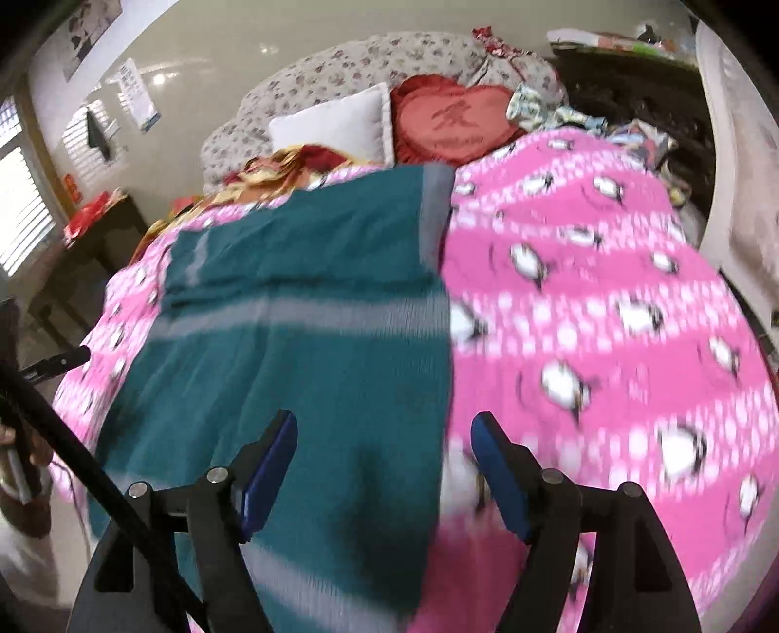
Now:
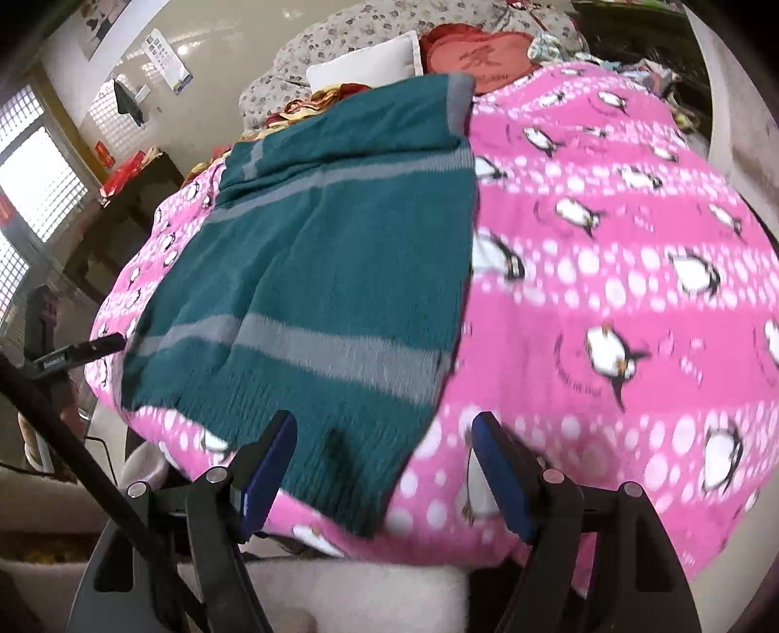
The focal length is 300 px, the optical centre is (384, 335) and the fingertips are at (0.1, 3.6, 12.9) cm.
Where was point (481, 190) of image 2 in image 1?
[456, 366]
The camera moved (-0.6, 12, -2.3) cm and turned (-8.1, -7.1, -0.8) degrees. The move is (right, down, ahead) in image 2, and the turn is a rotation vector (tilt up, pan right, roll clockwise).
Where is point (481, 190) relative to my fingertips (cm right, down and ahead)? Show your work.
Match in image 1: (456, 366)
Lens distortion: too large to triangulate
Depth ≈ 23.2 cm
Right of the camera ≈ 8.5 cm
Down from the camera ≈ -12.7 cm
From the fingertips = (right, down, depth) - fingertips = (8.5, -12.7, 23.2) - (0.1, 3.6, 12.9) = (8.4, -16.3, 10.3) cm
Would closing now pinch that exact spot? no
